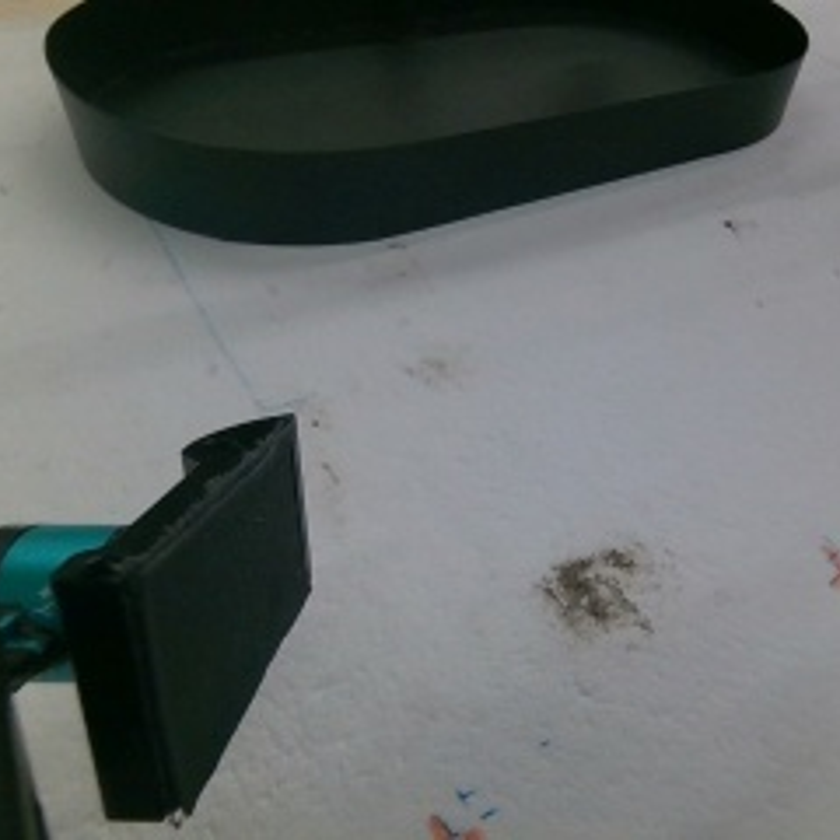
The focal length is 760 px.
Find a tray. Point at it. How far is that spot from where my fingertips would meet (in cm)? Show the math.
Where the fingertips would meet: pixel (597, 470), depth ≈ 11.4 cm
Tray: pixel (316, 190), depth ≈ 21.5 cm
Forward = object depth − fingertip depth = 21.5 − 11.4 = 10.1 cm
Right of the fingertips ≈ -7.1 cm
Down from the fingertips ≈ -7.3 cm
Total distance = √(forward² + right² + down²) = √(10.1² + (-7.1)² + (-7.3)²) = 14.3 cm
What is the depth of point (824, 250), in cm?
26.1
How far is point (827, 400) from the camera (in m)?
0.207
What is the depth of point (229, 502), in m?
0.077
